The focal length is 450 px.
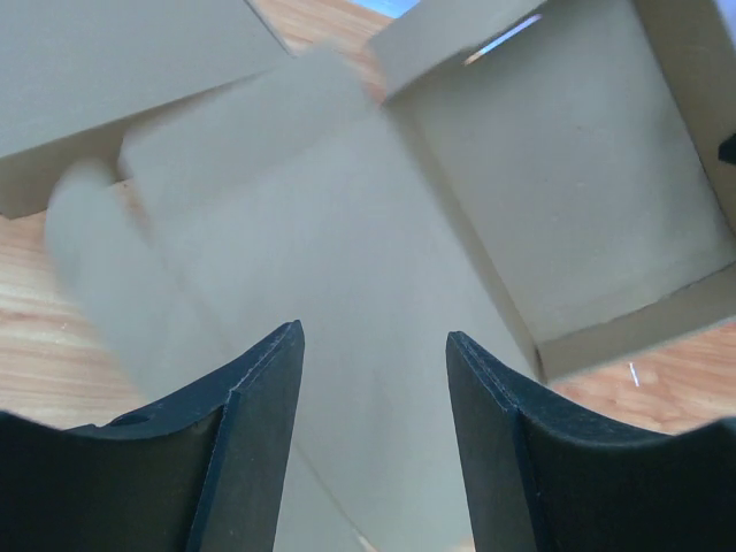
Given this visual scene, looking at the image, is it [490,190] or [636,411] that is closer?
[490,190]

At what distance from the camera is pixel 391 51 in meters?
0.33

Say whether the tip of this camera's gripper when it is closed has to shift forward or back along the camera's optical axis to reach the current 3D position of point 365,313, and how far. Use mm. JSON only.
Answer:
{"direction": "forward", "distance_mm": 197}

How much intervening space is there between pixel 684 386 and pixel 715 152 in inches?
11.31

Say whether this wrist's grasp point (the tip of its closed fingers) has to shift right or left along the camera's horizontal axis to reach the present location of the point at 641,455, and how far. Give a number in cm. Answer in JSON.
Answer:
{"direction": "right", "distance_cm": 2.7}

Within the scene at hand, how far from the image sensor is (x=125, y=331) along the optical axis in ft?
1.07

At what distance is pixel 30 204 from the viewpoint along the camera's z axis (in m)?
0.33

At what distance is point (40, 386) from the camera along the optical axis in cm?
30.1

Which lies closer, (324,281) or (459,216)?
(324,281)

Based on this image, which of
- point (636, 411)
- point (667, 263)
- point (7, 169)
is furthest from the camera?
point (636, 411)

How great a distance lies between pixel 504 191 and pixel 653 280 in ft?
0.48

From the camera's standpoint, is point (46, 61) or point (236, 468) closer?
point (236, 468)

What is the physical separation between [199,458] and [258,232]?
293 millimetres

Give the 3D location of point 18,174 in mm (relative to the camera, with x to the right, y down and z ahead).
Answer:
(-244, -73, 304)

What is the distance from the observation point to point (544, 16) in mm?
338

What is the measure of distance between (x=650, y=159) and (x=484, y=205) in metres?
0.13

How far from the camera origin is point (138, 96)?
337mm

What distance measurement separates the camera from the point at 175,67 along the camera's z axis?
0.36m

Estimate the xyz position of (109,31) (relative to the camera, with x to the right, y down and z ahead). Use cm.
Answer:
(-20.9, -19.6, 34.9)

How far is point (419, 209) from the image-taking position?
0.36 m

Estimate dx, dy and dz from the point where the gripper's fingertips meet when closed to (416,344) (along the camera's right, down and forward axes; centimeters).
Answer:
(3.3, 3.2, 20.2)

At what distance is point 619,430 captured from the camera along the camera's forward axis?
0.225 feet

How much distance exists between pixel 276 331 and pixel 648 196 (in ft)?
1.14

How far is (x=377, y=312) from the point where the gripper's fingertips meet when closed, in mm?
199

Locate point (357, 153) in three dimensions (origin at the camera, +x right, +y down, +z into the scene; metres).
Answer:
(-0.014, -0.100, 0.357)

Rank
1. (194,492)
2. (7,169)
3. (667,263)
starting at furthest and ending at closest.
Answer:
(667,263)
(7,169)
(194,492)

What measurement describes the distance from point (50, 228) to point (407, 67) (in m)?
0.29
